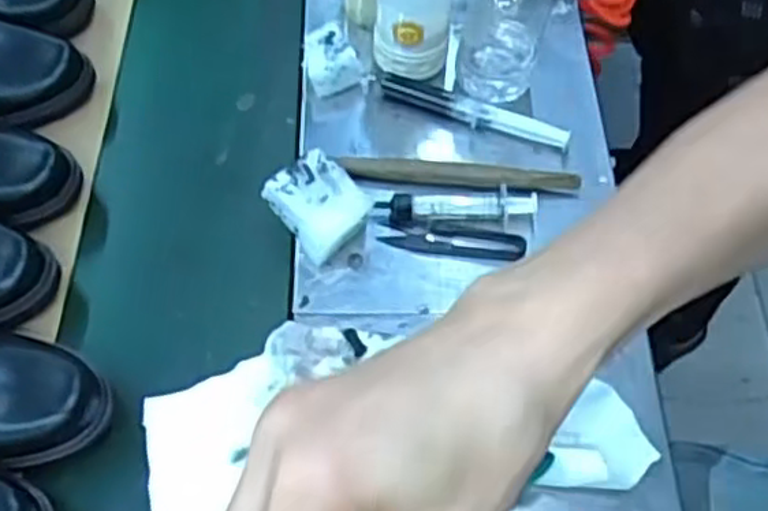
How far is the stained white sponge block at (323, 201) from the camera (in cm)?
60.6
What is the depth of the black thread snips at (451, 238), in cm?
60.4
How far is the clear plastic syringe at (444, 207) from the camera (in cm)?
61.1
